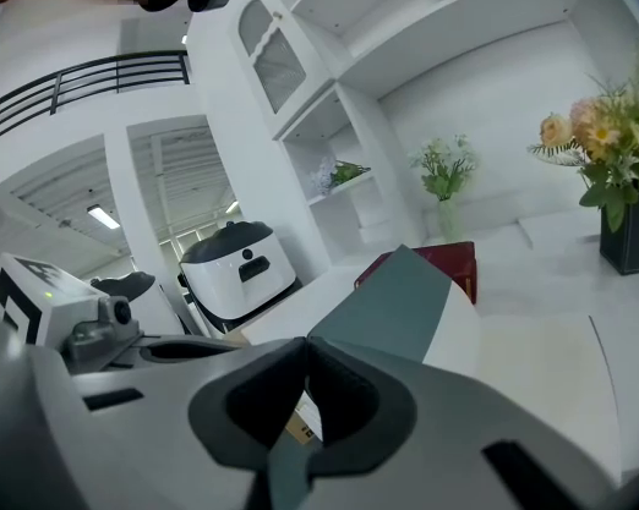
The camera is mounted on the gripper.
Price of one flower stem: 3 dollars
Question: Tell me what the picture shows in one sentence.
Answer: A gripper's dark jaws are seen up close in front of a grey-green panel and a dark red object, with flowers in vases and white shelves behind them.

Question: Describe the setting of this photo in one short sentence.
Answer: It is a bright indoor space with white walls, built-in white shelving and a black-railed upper level.

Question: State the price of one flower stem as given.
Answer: 3 dollars

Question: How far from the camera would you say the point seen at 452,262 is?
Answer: Roughly 292 millimeters.

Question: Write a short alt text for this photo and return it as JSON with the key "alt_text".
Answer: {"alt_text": "Wrist-camera view of a dark gripper in a white room with shelves, flowers and a black-and-white machine"}

